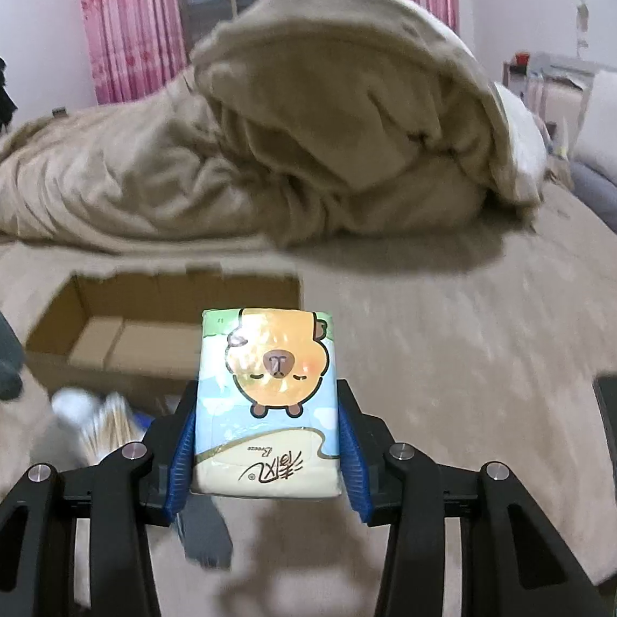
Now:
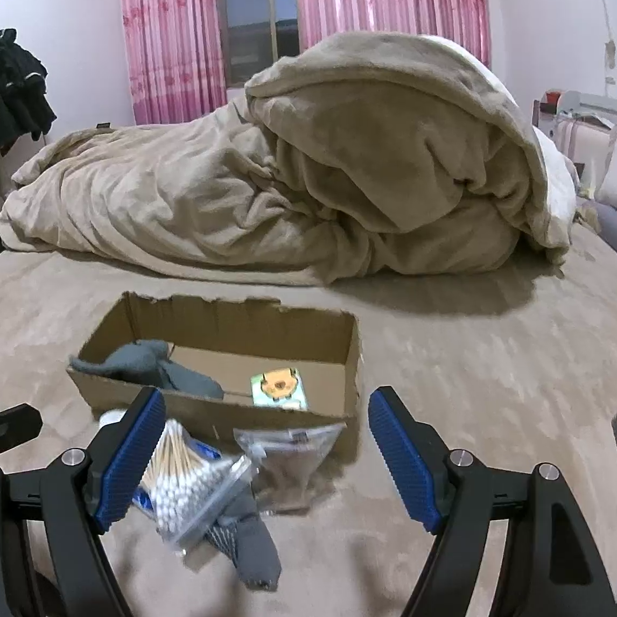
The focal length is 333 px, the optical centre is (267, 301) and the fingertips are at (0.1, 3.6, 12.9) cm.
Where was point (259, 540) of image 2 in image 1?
[206, 517]
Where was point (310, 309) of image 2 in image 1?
[252, 275]
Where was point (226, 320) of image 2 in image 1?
[171, 292]
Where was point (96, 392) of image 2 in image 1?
[48, 375]
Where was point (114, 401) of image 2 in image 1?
[65, 381]
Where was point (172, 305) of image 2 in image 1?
[118, 283]
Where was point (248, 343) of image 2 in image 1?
[195, 313]
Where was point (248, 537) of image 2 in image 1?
[194, 514]
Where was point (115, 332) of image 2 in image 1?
[66, 314]
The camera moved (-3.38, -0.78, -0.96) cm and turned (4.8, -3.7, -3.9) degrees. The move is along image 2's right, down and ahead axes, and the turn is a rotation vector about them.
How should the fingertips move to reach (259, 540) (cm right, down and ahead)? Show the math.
Same point in image 1: (206, 517)
Lens distortion: too large to triangulate
Estimated depth ≈ 18.5 cm
Right of the camera ≈ -0.5 cm
Down from the camera ≈ 16.3 cm
From the fingertips = (right, down, depth) - fingertips = (-0.5, 16.3, 18.5) - (0.1, 3.6, 12.9) = (-0.6, 12.7, 5.6) cm
Between the fingers? no
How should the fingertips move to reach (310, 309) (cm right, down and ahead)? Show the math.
Same point in image 1: (252, 275)
Lens distortion: small
With the camera's turn undone = (252, 275) rotated by (-4.8, 3.7, 3.9) degrees = (274, 303)
Parallax in x = 274 - 310 = -36 px
Pixels from centre = 274 - 267 = 7 px
Depth = (focal length * move right - pixels from centre * move ahead) / parallax = (333 * (-3.38) - 7 * (-0.96)) / (-36) = (-1125.54 - (-6.72)) / (-36) = -1118.82 / (-36) = 31.1 cm
Right of the camera = (x - centre x) * depth / focal length = (310 - 267) * 31.1 / 333 = 4.0 cm
Down from the camera = (y - centre y) * depth / focal length = (309 - 301) * 31.1 / 333 = 0.7 cm
From the fingertips = (right, down, depth) - fingertips = (4.0, 0.7, 31.1) - (0.1, 3.6, 12.9) = (3.9, -2.9, 18.2) cm
Between the fingers? no
